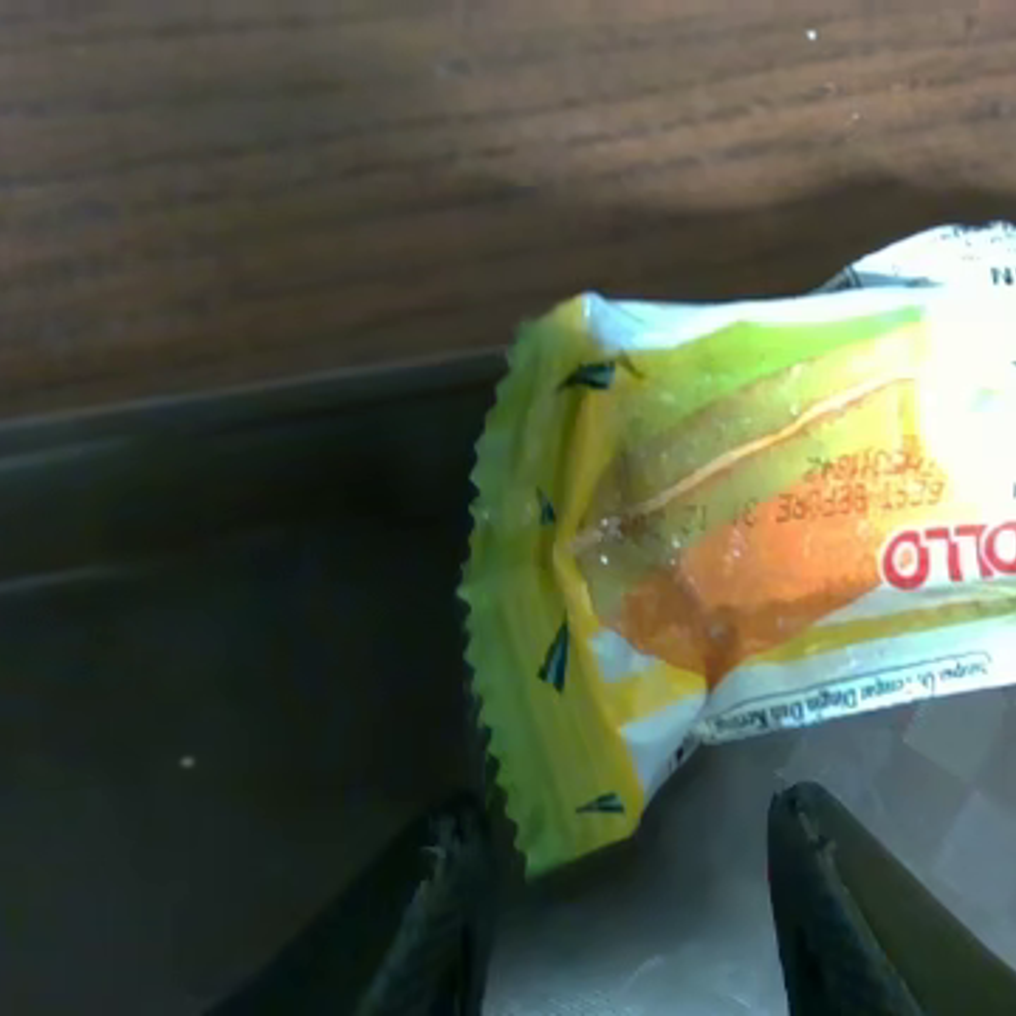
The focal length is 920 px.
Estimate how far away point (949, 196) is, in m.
0.130
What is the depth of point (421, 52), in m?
0.114
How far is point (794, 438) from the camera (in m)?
0.098
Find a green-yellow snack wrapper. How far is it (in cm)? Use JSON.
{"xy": [955, 509], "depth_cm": 10.2}
